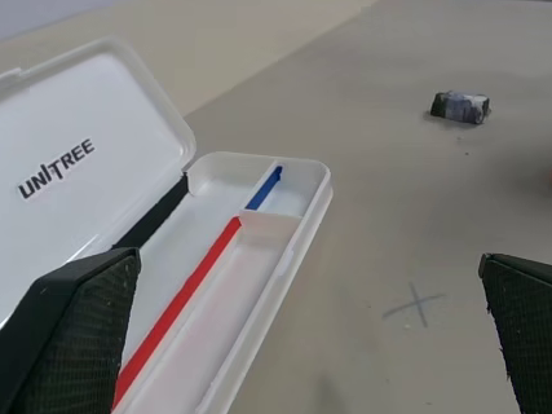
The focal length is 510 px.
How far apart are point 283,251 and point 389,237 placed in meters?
0.062

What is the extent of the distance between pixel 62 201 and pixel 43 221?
0.63 inches

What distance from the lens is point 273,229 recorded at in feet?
0.878

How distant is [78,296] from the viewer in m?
0.074

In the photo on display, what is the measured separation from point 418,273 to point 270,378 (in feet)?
0.316

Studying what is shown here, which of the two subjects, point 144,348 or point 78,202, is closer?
point 144,348

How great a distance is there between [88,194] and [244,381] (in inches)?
4.89

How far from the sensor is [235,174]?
326 millimetres

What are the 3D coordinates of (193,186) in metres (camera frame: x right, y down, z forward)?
(-0.050, -0.012, 0.313)

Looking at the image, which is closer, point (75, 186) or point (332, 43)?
point (75, 186)

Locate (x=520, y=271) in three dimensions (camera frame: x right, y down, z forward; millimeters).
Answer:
(43, 11, 90)

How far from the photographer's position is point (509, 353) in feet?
0.298

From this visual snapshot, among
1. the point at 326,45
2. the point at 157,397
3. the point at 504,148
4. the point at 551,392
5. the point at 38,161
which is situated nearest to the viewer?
the point at 551,392

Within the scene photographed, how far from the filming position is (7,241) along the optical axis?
0.697ft

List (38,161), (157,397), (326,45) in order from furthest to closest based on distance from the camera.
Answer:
1. (326,45)
2. (38,161)
3. (157,397)

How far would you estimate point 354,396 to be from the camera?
0.624 ft

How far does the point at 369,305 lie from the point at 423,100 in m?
0.260

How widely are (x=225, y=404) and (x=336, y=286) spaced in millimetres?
87

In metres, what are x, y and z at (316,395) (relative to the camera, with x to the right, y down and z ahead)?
(0.015, 0.072, 0.191)

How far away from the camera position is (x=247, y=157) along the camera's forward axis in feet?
1.070

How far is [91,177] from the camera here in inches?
10.27

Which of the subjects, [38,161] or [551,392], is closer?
[551,392]

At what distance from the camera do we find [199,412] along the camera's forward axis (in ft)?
0.536
